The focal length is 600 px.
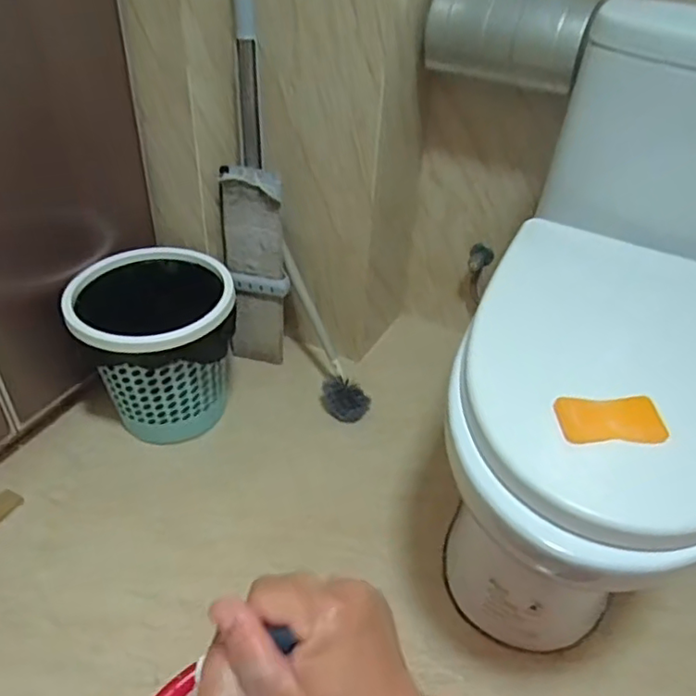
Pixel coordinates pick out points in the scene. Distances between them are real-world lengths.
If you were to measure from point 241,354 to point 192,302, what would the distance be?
0.557 feet

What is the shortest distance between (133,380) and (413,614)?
55.9cm

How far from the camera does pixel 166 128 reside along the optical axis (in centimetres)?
101.4

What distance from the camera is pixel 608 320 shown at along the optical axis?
2.899 ft

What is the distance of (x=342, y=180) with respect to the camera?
1051 millimetres

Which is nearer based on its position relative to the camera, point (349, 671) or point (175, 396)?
point (349, 671)

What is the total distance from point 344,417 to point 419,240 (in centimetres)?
42.7

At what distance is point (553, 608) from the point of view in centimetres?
79.4

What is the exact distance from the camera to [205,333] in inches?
37.61

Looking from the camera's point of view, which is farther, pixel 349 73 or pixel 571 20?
pixel 349 73

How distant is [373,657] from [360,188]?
0.854 metres

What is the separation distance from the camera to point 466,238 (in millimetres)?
1233

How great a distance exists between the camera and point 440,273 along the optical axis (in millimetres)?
1303

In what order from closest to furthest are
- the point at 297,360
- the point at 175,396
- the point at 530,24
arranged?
1. the point at 530,24
2. the point at 175,396
3. the point at 297,360

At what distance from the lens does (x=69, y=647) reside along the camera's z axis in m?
0.817

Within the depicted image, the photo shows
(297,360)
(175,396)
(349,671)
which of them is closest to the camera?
(349,671)

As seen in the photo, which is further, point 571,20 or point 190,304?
point 190,304

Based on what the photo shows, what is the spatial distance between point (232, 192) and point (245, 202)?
0.028 metres

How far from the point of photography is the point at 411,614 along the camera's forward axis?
87.1 cm

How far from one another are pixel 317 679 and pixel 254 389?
2.988ft

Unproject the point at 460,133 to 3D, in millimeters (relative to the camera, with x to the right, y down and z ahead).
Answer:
(212, -403, 1130)

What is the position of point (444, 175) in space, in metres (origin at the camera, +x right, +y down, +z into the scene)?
(0.191, -0.341, 1.186)

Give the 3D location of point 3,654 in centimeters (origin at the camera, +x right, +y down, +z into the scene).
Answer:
(-46.2, 41.1, 80.5)
